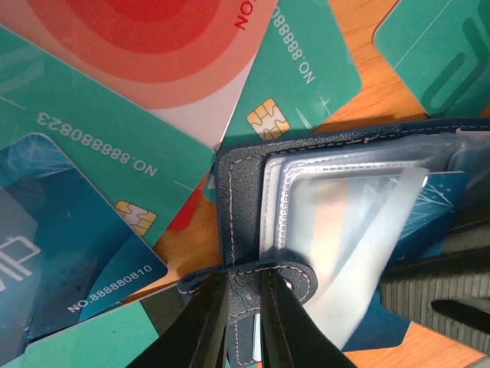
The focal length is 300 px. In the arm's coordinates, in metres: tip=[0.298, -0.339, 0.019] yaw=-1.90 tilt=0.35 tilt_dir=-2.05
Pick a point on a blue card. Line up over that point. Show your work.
Blue card: at (72, 257)
Going straight down, the gripper lands at: (244, 288)
Offset right in the image ≈ -0.047 m
Offset up in the image ≈ 0.019 m
Image right, in the arm's axes = (cos(yaw), sin(yaw)) = (cos(-1.90), sin(-1.90)) = (-0.323, -0.946)
Image up, in the arm's axes = (-sin(yaw), cos(yaw)) = (0.946, -0.323)
Move = offset right · image right + offset up · image up = -0.047 · (-0.323, -0.946) + 0.019 · (0.946, -0.323) = (0.033, 0.038) m
Target = tip + move = (0.298, -0.339) + (0.033, 0.038) = (0.331, -0.301) m
Length of the move = √(0.033² + 0.038²) = 0.050 m
Lined up to begin with (within 0.02 m)? 0.050 ≥ 0.02, so no
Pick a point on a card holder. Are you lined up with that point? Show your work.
Card holder: at (240, 165)
Going straight down, the gripper lands at: (244, 288)
Offset right in the image ≈ 0.001 m
Offset up in the image ≈ 0.040 m
Image right, in the arm's axes = (cos(yaw), sin(yaw)) = (cos(-1.90), sin(-1.90)) = (-0.323, -0.946)
Image up, in the arm's axes = (-sin(yaw), cos(yaw)) = (0.946, -0.323)
Move = offset right · image right + offset up · image up = 0.001 · (-0.323, -0.946) + 0.040 · (0.946, -0.323) = (0.038, -0.014) m
Target = tip + move = (0.298, -0.339) + (0.038, -0.014) = (0.336, -0.353) m
Length of the move = √(0.038² + (-0.014)²) = 0.040 m
Lined up (within 0.02 m)? 0.040 ≥ 0.02, so no
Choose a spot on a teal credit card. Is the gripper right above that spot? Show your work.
Teal credit card: at (434, 42)
Going straight down, the gripper lands at: (244, 288)
Offset right in the image ≈ 0.058 m
Offset up in the image ≈ 0.069 m
Image right, in the arm's axes = (cos(yaw), sin(yaw)) = (cos(-1.90), sin(-1.90)) = (-0.323, -0.946)
Image up, in the arm's axes = (-sin(yaw), cos(yaw)) = (0.946, -0.323)
Move = offset right · image right + offset up · image up = 0.058 · (-0.323, -0.946) + 0.069 · (0.946, -0.323) = (0.047, -0.077) m
Target = tip + move = (0.298, -0.339) + (0.047, -0.077) = (0.345, -0.416) m
Length of the move = √(0.047² + (-0.077)²) = 0.090 m
Lined up (within 0.02 m)? 0.090 ≥ 0.02, so no
